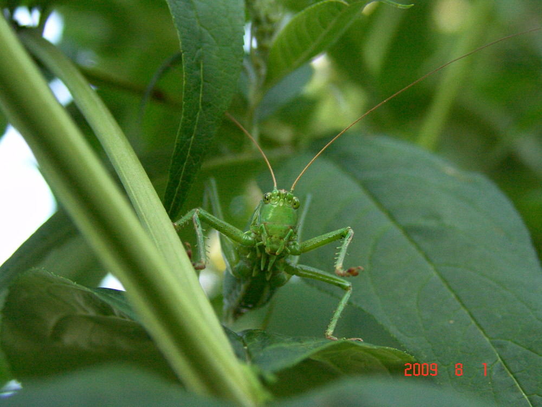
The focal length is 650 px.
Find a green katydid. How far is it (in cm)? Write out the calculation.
Position in the image: (279, 240)
Edges: (225, 294), (537, 28)
Span in the image = √((537 − 225)² + (294 − 28)²) = 410 px
Real span ≈ 6.5 cm
Depth = focal length × real span ÷ span in the image = 650 × 6.5 ÷ 410 = 10.3 cm
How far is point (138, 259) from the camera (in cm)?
5.8
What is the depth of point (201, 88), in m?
0.080
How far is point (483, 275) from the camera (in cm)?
9.0
